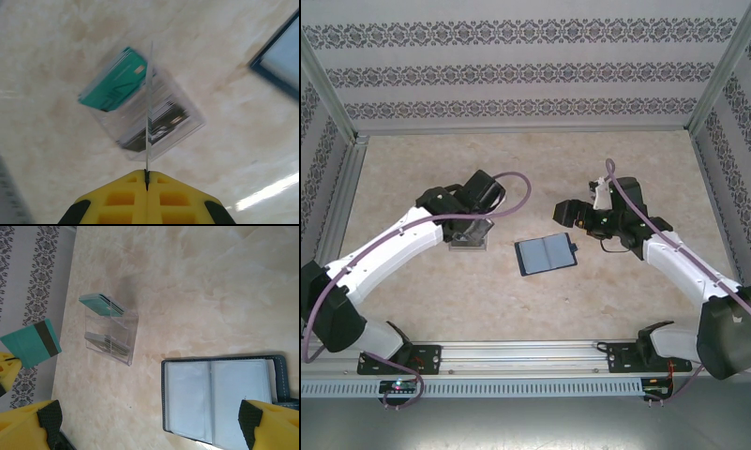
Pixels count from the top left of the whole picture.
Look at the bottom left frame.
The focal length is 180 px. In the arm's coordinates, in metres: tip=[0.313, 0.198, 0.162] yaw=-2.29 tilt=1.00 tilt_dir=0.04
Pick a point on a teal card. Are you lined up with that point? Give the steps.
Teal card: pixel (31, 342)
Spot straight below the gripper: (249, 392)
Error right in the picture ≈ -0.200 m
Error up in the picture ≈ 0.061 m
Picture right, in the arm's axes = (cos(yaw), sin(yaw)) = (cos(-2.29), sin(-2.29)) = (-0.659, -0.752)
Picture up, in the arm's axes = (-sin(yaw), cos(yaw)) = (0.752, -0.659)
Move = error right × picture right + error up × picture up = -0.200 × (-0.659, -0.752) + 0.061 × (0.752, -0.659) = (0.178, 0.110) m
New position = tip + move = (0.313, 0.198) + (0.178, 0.110) = (0.491, 0.308) m
Distance to move = √(0.178² + 0.110²) = 0.209 m
Lined up (within 0.02 m)? 0.209 ≥ 0.02, so no
